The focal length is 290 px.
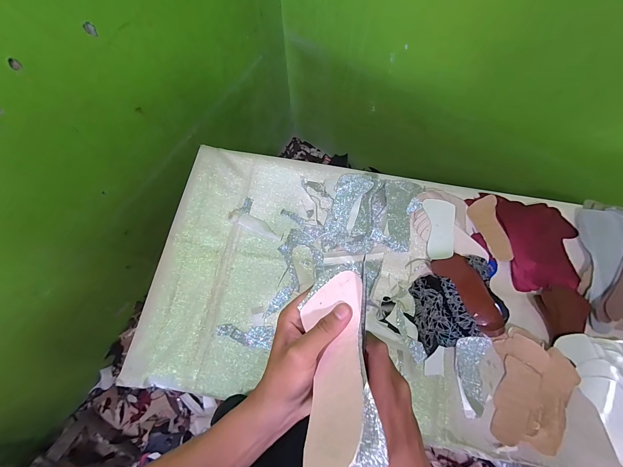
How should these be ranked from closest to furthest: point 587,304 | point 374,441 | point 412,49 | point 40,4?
point 374,441, point 40,4, point 587,304, point 412,49

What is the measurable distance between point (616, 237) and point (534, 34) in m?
0.548

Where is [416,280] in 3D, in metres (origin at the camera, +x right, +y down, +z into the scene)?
(0.253, 0.113, 0.696)

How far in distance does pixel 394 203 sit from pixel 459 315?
0.996 ft

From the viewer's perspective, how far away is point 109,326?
1169 mm

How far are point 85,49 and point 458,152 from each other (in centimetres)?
122.6

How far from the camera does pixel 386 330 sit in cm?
65.7

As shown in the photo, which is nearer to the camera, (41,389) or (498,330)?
(498,330)

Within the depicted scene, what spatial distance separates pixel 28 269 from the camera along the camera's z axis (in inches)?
29.15

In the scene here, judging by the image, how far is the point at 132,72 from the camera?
0.692 metres

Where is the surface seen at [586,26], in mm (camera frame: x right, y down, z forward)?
(649, -487, 684)

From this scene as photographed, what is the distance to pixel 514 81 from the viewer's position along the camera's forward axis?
853mm

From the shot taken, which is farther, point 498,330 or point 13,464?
point 13,464

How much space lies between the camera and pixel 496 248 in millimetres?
710

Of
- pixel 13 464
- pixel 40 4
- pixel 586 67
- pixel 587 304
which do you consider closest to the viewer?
pixel 40 4

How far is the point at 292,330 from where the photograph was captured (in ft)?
0.924

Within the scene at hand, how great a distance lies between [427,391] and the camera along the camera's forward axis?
2.077ft

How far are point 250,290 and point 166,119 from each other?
57.0cm

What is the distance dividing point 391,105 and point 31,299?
52.63 inches

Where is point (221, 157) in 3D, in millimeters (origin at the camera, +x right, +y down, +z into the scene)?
(-244, -206, 789)

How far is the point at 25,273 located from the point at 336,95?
48.23 inches

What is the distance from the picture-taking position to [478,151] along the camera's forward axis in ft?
3.684

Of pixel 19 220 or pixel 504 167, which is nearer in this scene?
pixel 19 220
